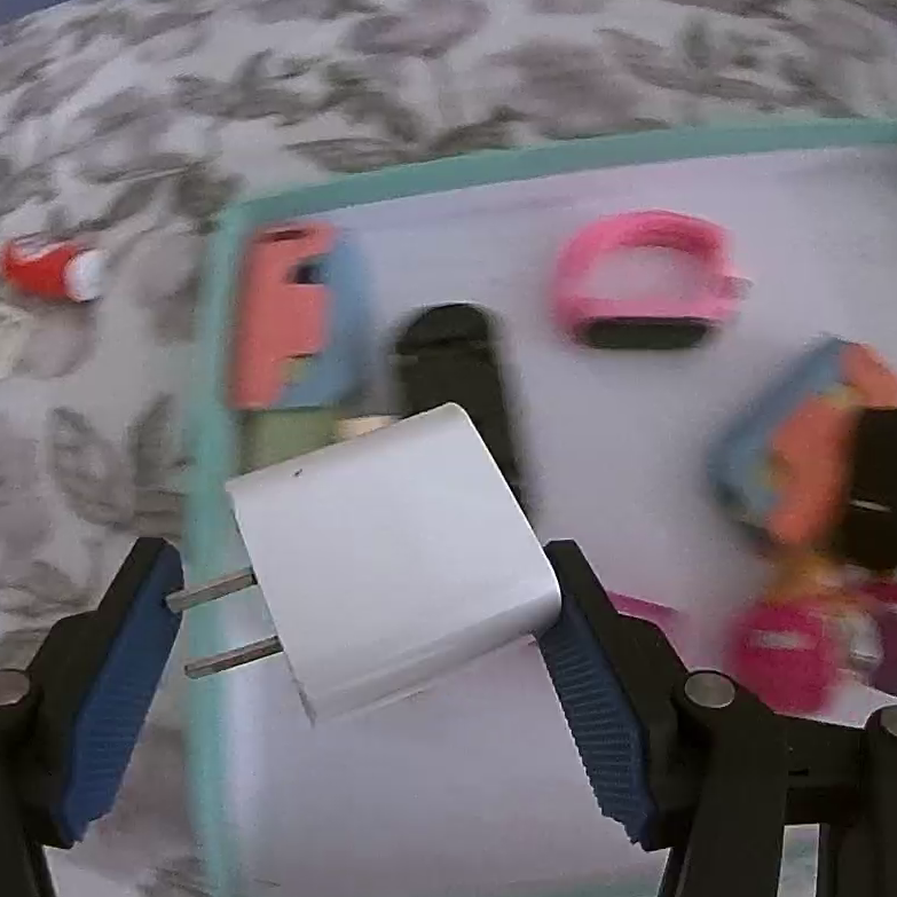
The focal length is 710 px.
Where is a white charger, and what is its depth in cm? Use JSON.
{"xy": [395, 557], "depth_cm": 10.4}
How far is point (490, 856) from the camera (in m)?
0.163
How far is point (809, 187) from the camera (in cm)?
23.1
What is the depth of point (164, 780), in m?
0.193
